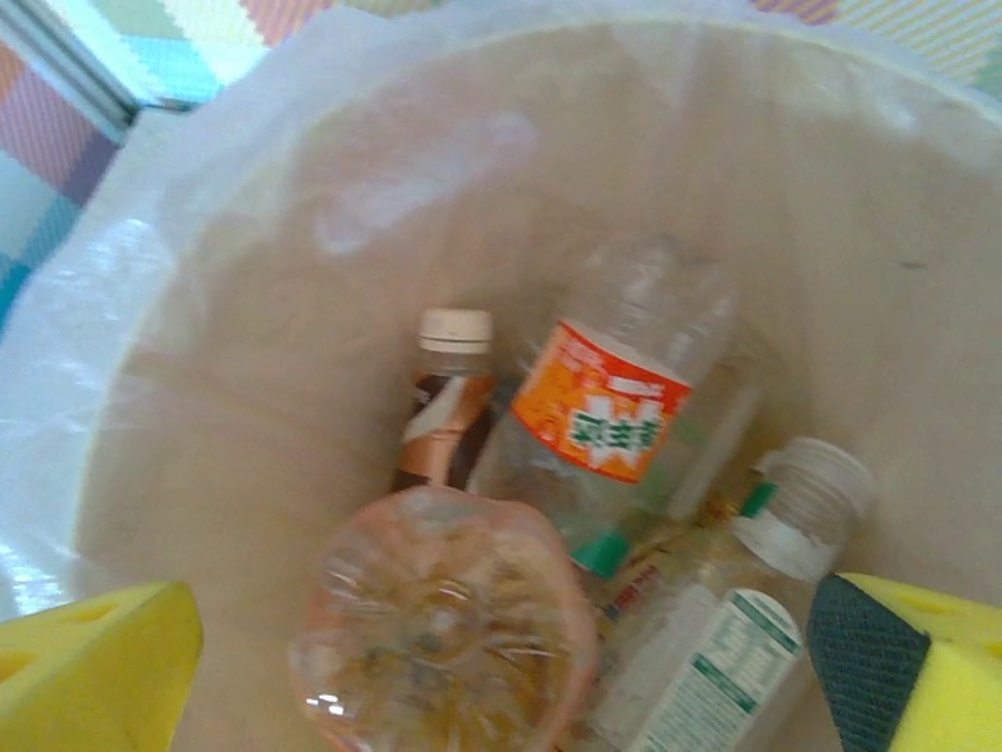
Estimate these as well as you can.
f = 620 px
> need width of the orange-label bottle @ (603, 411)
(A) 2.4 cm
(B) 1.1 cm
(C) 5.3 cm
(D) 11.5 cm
C
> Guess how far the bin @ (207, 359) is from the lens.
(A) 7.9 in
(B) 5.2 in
A
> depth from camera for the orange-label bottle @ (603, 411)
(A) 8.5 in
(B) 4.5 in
A
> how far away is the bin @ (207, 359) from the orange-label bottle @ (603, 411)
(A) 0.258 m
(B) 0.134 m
B
